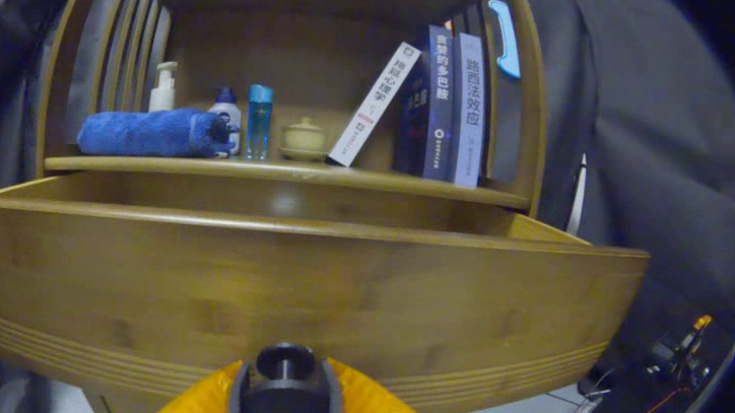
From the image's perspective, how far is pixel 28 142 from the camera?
17.12 inches

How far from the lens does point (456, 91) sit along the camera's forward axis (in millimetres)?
465

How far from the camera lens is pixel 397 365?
0.160 m

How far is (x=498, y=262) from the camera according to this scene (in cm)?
16.5

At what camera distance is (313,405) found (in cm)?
10.7

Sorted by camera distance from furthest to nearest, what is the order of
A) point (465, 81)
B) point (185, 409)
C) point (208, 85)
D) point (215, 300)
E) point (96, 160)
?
point (208, 85) → point (465, 81) → point (96, 160) → point (215, 300) → point (185, 409)

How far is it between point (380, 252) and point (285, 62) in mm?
629

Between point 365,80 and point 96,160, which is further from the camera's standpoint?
point 365,80

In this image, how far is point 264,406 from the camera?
0.341ft

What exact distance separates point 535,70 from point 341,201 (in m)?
0.325

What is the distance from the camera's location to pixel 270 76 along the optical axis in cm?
62.5

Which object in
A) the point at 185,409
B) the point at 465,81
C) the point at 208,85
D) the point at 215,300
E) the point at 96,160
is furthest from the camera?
the point at 208,85

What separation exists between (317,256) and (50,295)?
148 millimetres

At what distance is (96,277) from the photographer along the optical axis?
115mm

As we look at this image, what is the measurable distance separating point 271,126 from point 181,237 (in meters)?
0.573

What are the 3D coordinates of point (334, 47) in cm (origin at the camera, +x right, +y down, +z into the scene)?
(-4.9, -39.4, 64.0)

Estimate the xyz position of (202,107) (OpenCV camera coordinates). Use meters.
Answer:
(-0.328, -0.249, 0.604)

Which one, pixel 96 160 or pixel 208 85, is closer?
pixel 96 160

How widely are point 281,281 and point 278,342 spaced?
0.037m

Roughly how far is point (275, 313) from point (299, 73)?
631mm

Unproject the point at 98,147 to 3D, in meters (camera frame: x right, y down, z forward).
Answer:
(-0.307, -0.092, 0.294)

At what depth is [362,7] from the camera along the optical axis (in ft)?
1.835

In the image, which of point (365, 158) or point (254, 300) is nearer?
point (254, 300)
